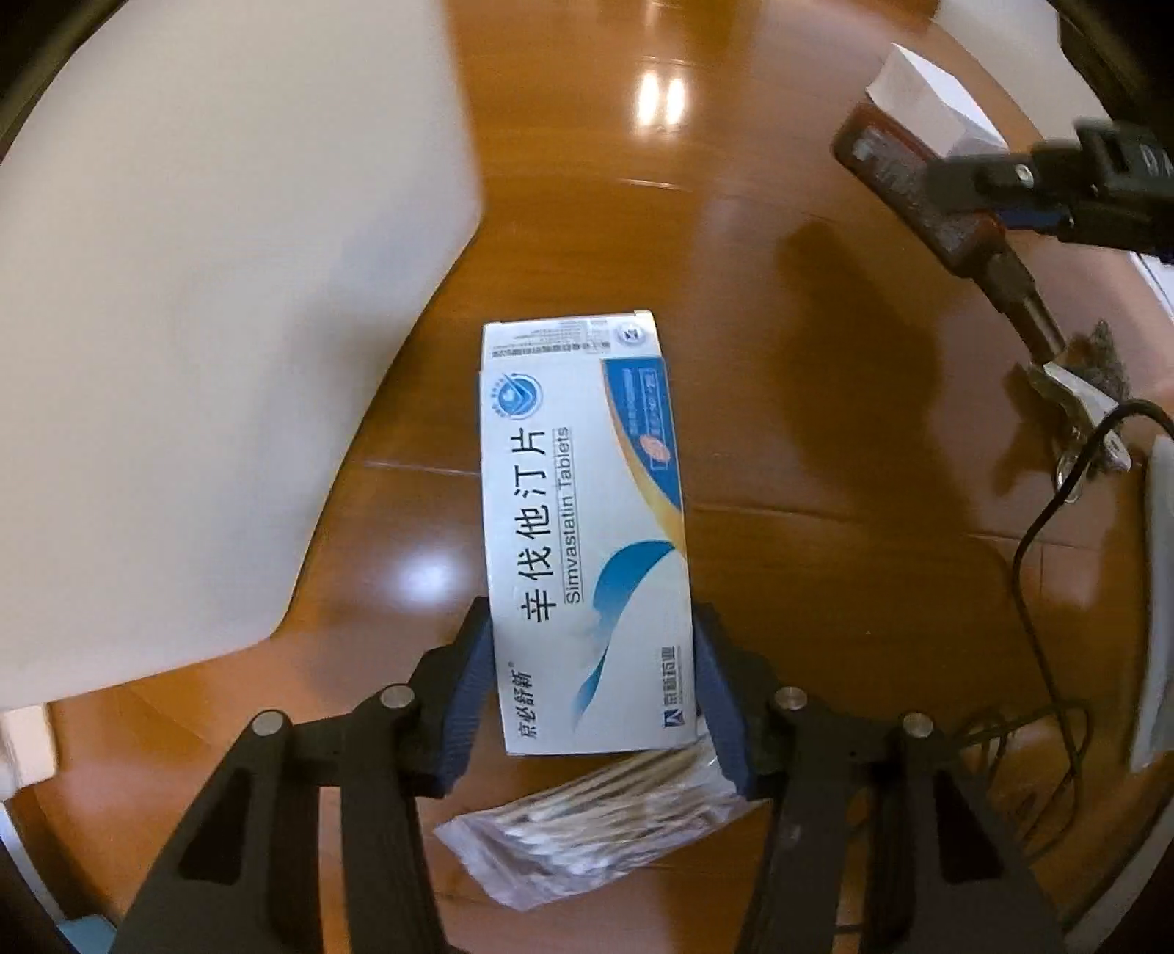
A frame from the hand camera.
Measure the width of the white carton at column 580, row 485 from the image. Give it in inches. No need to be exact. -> I'd estimate 2 inches.
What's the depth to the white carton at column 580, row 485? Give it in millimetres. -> It's roughly 127 millimetres from the lens.
